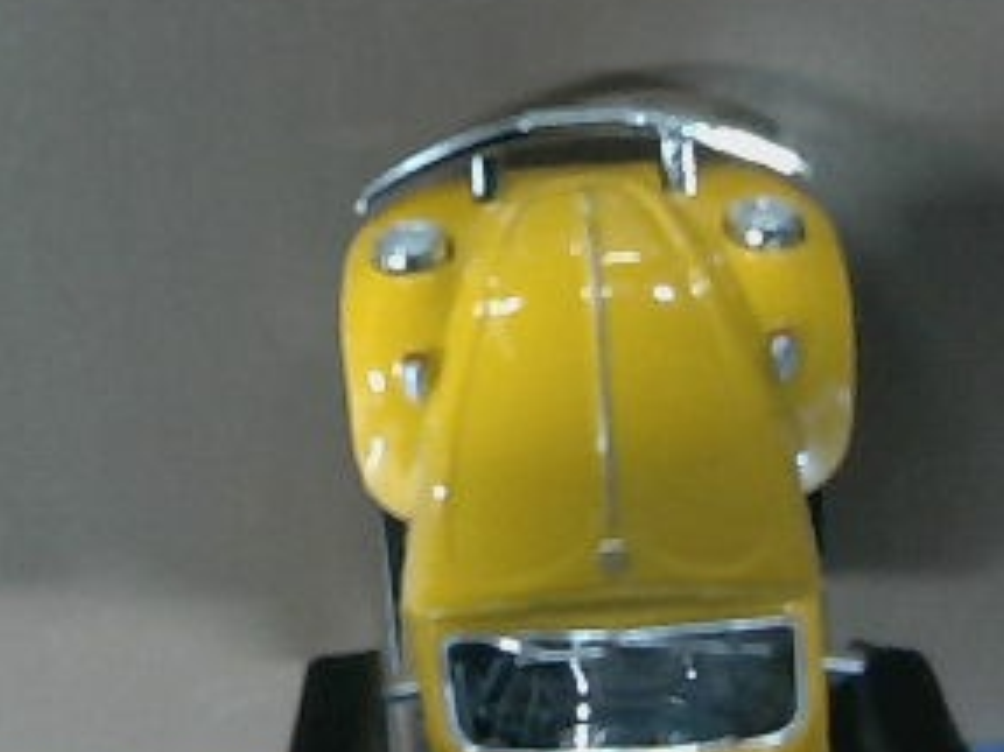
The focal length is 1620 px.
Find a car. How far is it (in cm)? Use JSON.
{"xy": [603, 491], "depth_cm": 13.5}
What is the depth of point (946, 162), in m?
0.167
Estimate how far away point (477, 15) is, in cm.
16.4
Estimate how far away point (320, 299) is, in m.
0.172
